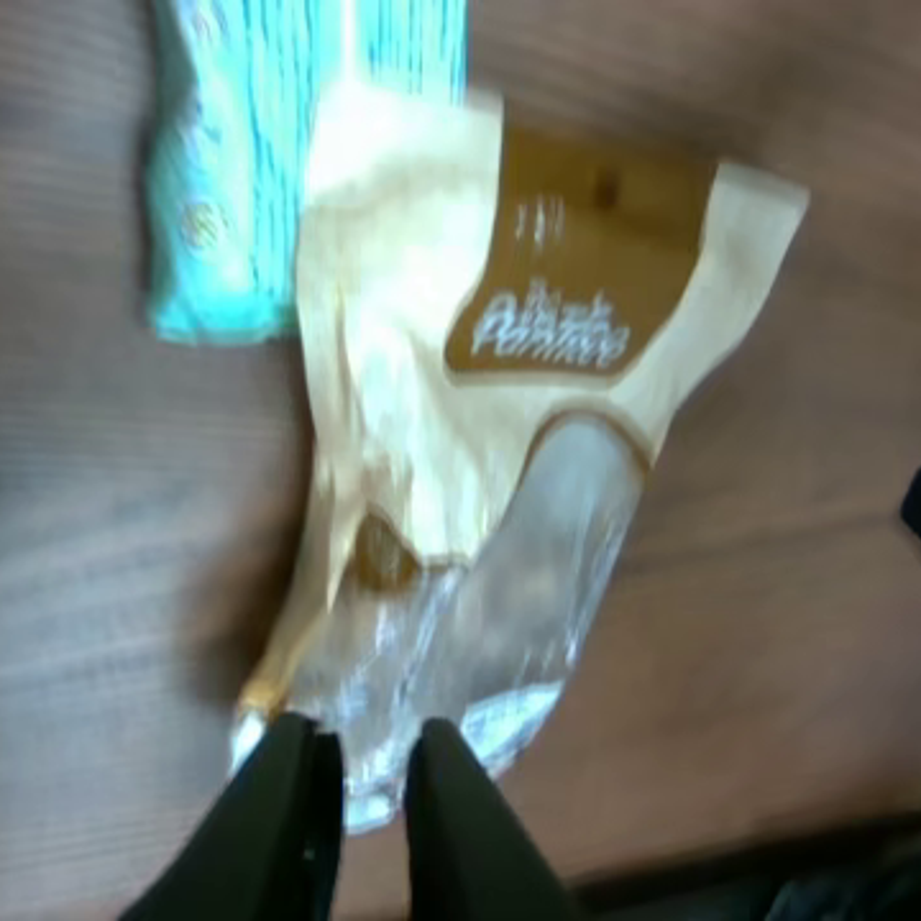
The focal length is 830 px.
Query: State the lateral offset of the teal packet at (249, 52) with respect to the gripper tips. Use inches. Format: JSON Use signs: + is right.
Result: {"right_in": -0.9}
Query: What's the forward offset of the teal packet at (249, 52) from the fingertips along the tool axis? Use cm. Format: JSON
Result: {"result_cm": 10.8}
